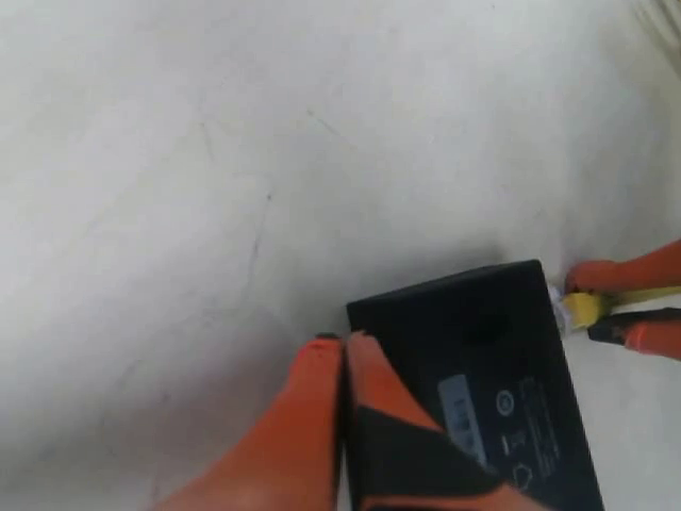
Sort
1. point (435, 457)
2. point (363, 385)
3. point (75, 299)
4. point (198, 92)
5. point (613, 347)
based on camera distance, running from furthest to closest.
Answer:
point (613, 347) > point (198, 92) > point (75, 299) > point (363, 385) > point (435, 457)

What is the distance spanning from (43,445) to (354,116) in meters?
0.11

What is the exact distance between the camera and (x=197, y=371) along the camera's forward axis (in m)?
0.12

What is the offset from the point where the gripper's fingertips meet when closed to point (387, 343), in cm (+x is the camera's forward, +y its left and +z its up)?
(0.4, -1.0, 0.6)

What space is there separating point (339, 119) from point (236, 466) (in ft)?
0.36

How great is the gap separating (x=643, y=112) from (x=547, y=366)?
15.6 centimetres

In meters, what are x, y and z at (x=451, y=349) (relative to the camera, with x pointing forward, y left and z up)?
(0.125, -0.027, -0.028)

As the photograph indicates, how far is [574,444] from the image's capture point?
0.14 m

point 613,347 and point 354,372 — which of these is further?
point 613,347

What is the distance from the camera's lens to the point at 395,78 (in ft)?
0.55

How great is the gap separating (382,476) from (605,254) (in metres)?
0.17

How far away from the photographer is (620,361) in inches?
7.82

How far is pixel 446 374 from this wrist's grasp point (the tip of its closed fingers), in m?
0.02

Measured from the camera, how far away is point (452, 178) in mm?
173

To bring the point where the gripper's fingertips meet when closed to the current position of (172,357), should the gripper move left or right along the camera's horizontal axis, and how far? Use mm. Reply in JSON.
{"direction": "left", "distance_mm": 40}

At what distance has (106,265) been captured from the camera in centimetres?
11.8

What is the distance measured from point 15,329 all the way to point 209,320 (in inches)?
1.55

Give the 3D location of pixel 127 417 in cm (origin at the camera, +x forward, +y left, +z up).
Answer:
(11.4, 4.6, -4.0)

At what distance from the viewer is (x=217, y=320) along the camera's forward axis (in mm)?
127

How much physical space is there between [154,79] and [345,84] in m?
0.06

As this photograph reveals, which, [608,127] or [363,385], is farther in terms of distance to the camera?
[608,127]

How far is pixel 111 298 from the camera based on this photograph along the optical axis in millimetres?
117

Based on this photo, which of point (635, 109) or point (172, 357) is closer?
point (172, 357)

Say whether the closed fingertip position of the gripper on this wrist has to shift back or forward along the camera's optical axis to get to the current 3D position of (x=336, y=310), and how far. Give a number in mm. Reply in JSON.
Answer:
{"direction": "forward", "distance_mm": 24}

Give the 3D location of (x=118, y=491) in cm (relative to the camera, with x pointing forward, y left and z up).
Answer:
(11.1, 4.6, -5.5)

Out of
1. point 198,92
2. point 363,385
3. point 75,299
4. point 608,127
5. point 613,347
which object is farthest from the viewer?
point 608,127

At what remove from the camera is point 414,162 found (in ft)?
0.55
